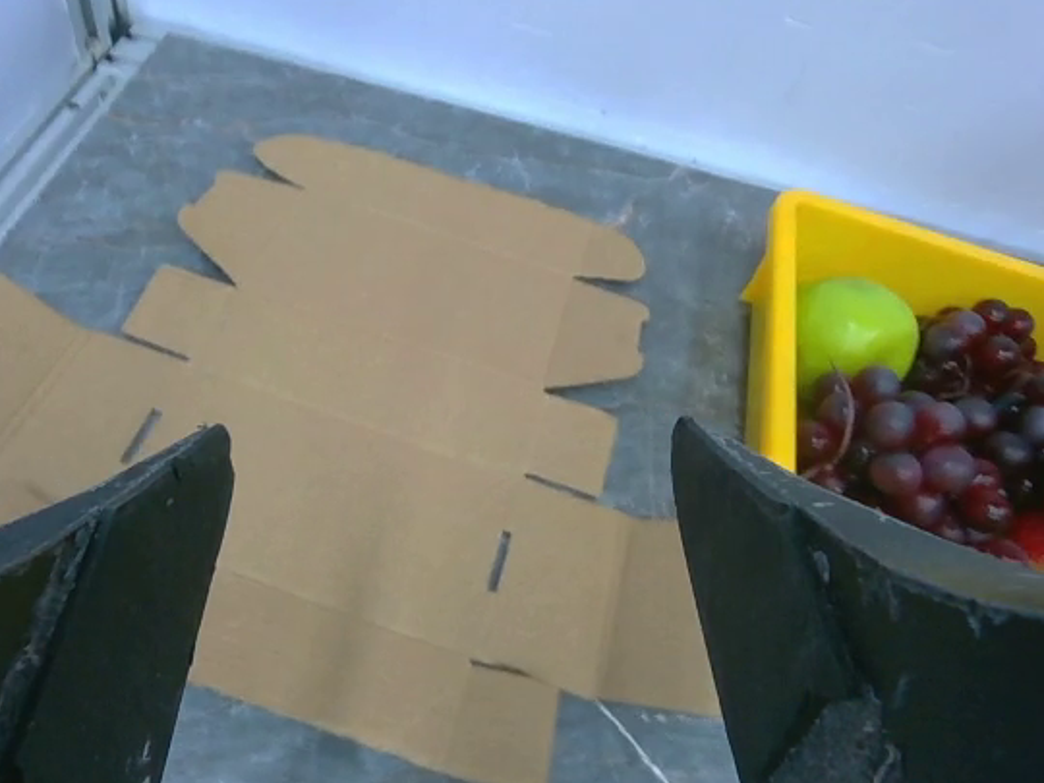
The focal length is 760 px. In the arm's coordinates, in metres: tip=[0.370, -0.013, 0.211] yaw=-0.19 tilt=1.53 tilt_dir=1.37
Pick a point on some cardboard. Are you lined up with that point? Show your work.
Cardboard: pixel (412, 598)
Spot straight below the gripper: (374, 693)
Offset right in the picture ≈ 0.015 m
Offset up in the picture ≈ 0.039 m
Picture right, in the arm's axes = (cos(yaw), sin(yaw)) = (cos(-0.19), sin(-0.19)) = (0.982, -0.189)
Picture up, in the arm's axes = (-sin(yaw), cos(yaw)) = (0.189, 0.982)
Move = offset right × picture right + offset up × picture up = 0.015 × (0.982, -0.189) + 0.039 × (0.189, 0.982) = (0.022, 0.035) m
Target = tip + move = (0.370, -0.013) + (0.022, 0.035) = (0.392, 0.022) m
Distance to move = √(0.022² + 0.035²) = 0.041 m
Lined up (within 0.02 m)? 0.041 ≥ 0.02, so no
